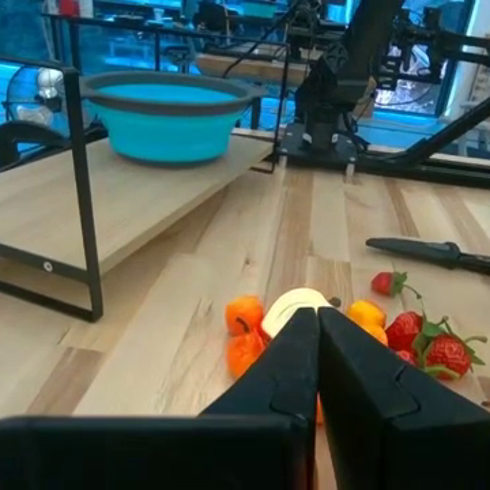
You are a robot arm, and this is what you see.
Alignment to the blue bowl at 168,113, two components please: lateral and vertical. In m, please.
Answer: left by 0.130; up by 0.032
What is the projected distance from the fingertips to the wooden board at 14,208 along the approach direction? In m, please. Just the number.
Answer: 0.283
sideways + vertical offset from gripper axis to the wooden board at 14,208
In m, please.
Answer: left by 0.250; down by 0.044
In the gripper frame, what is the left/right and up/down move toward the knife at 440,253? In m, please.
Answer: right by 0.157; down by 0.109
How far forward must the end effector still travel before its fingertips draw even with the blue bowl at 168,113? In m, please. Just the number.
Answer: 0.380
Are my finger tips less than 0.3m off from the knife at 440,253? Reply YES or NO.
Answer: NO.
